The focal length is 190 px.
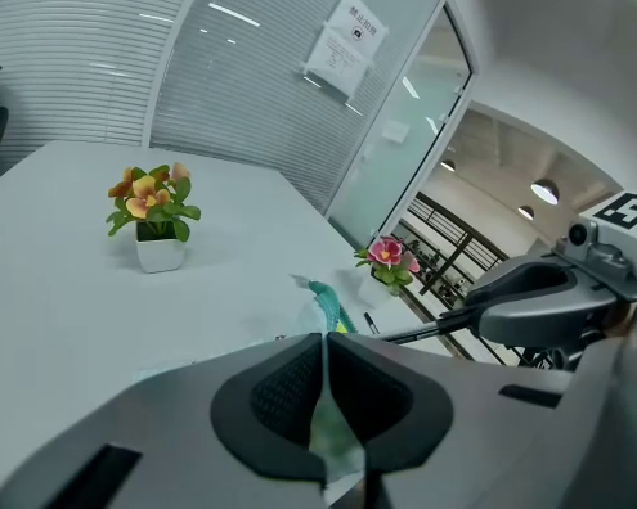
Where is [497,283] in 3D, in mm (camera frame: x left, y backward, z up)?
(-130, -111, -23)

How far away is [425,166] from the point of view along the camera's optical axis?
1.65m

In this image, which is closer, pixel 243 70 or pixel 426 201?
pixel 243 70

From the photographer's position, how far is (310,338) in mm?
103

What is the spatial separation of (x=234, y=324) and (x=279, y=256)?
0.19m

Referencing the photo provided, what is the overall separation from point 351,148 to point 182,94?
3.124 feet

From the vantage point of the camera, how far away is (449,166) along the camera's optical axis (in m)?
3.68

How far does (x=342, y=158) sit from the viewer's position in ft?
3.71

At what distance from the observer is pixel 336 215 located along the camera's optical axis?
2513 millimetres

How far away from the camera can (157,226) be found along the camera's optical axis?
22.3 centimetres

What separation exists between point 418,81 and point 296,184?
188.6 cm

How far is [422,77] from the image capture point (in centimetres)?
141.6

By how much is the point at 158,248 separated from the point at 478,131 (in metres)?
4.68

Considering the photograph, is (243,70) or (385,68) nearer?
(243,70)

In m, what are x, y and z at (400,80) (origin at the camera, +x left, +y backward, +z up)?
(-0.510, -0.877, 1.074)

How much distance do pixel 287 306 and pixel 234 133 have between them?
2.562 feet

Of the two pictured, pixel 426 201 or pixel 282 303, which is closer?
pixel 282 303

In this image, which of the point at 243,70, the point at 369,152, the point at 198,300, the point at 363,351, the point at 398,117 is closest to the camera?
the point at 363,351

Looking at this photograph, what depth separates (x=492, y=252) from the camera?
1460 millimetres

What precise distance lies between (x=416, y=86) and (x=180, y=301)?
254.0 cm

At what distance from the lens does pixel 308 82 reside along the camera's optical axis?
2.286 ft

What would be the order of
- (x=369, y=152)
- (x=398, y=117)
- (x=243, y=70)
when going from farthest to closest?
(x=369, y=152)
(x=398, y=117)
(x=243, y=70)

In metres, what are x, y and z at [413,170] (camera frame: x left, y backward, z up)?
(-0.969, -1.739, 0.849)
